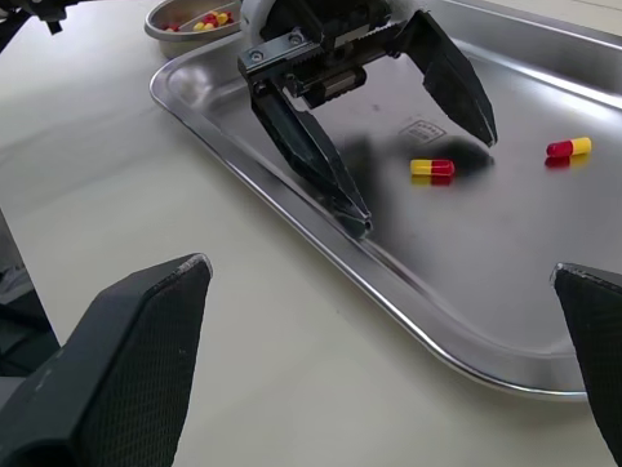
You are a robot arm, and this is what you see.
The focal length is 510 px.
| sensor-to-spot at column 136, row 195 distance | 262 mm. |
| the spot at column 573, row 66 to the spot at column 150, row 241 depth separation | 42 mm. |
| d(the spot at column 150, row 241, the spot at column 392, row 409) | 137 mm. |
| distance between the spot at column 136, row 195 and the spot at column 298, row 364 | 141 mm. |
